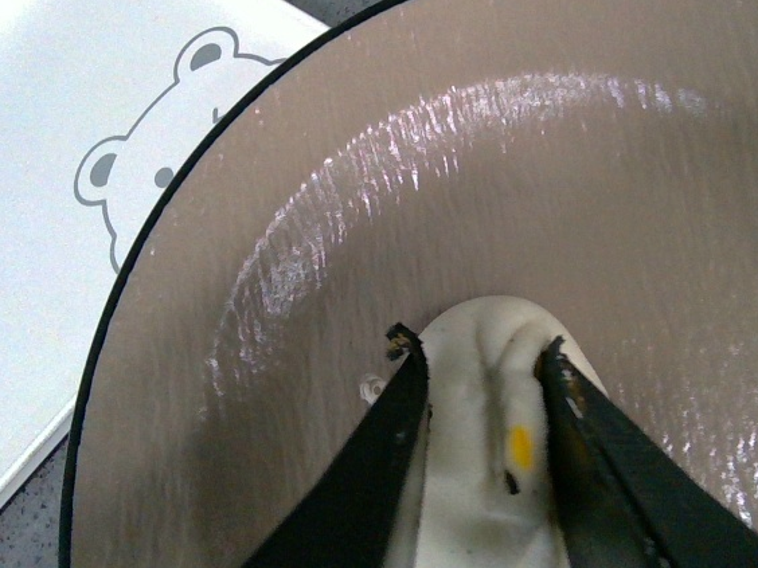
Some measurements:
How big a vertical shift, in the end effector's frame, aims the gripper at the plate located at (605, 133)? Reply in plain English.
The up/down move of the end effector in its own frame that lines it up with the plate located at (605, 133) is 1.1 in up.
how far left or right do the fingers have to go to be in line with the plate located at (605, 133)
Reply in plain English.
Relative to the jaws, the side-to-side position of the plate located at (605, 133) is 1.4 in to the right.
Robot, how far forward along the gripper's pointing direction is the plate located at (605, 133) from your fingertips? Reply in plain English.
Along where the gripper points, the separation between its tips and the plate located at (605, 133) is 2.3 in.
